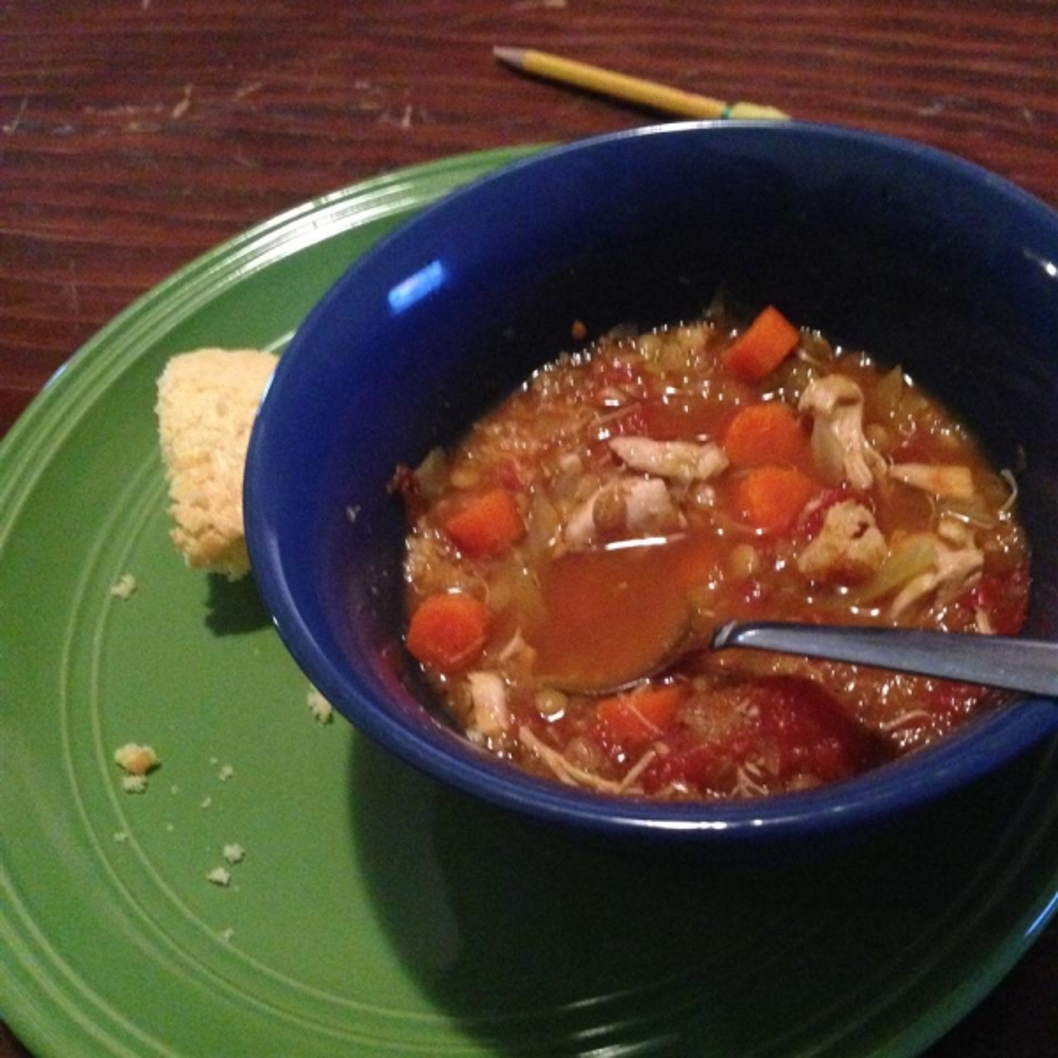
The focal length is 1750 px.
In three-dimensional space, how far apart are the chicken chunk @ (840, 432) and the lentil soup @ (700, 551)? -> Estimated: 4.0cm.
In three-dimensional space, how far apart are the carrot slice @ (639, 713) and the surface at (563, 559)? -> Estimated: 4.6cm.
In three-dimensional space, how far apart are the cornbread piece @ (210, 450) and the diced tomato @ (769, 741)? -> Estimated: 14.7cm.
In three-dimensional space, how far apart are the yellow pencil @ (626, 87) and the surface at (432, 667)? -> Estimated: 21.2cm.
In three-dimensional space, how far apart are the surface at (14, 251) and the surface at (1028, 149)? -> Estimated: 28.3cm.
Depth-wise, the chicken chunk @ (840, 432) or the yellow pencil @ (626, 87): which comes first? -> It's the chicken chunk.
